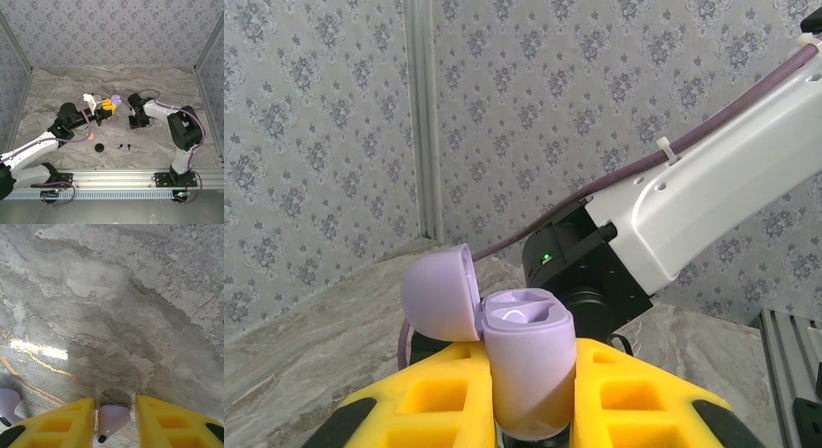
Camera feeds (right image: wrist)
<question>Which lies at a shorter distance from the camera: point (x=540, y=319) or point (x=254, y=310)?
a) point (x=540, y=319) b) point (x=254, y=310)</question>
<answer>a</answer>
<question>I want to know how far the lilac charging case at (x=525, y=353) is from the camera.
a) 7.3 cm b) 3.7 cm</question>
<answer>a</answer>
<question>Please tell me the depth of point (x=645, y=125) as seen from the camera.
a) 64.1 cm b) 130.3 cm c) 31.5 cm d) 15.5 cm</question>
<answer>a</answer>
<question>what is distance of point (x=378, y=96) to the camera
a) 71.0 cm b) 45.8 cm</question>
<answer>a</answer>
<question>Okay, point (x=245, y=416) versus point (x=561, y=87): which one's closer to the camera?
a) point (x=245, y=416) b) point (x=561, y=87)</question>
<answer>a</answer>
<question>Can you measure the lilac charging case at (x=525, y=353) to point (x=645, y=125)?
a) 63.6 cm b) 114.5 cm c) 205.9 cm</question>
<answer>a</answer>
<question>Along the viewing direction, how far away is point (x=308, y=139)?
a) 28.3 cm b) 59.7 cm</question>
<answer>b</answer>
<question>What's the straight distance from point (x=308, y=139) over to point (x=540, y=319)?
a) 187.4 cm b) 92.3 cm c) 131.5 cm d) 64.8 cm</question>
<answer>d</answer>
